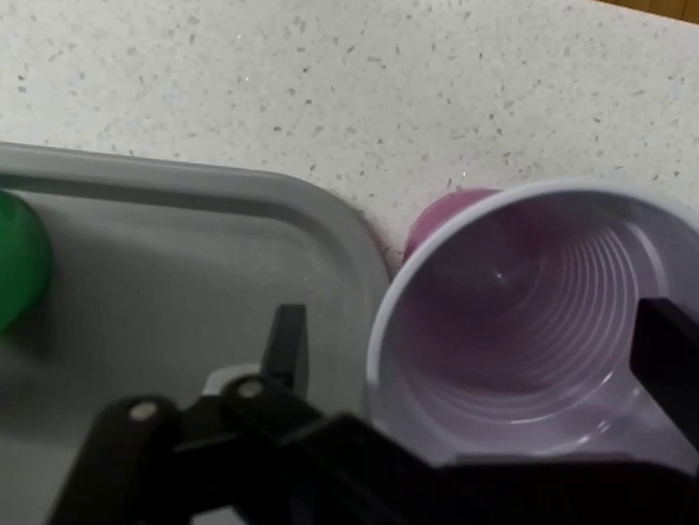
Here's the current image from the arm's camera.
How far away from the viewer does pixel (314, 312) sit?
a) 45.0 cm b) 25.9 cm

b

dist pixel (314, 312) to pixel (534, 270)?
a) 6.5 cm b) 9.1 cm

b

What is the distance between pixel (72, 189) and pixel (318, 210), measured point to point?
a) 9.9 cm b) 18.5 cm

a

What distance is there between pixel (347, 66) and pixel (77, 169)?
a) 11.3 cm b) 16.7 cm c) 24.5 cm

a

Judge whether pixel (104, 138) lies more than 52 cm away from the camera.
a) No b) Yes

a

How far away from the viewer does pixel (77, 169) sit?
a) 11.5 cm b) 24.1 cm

b

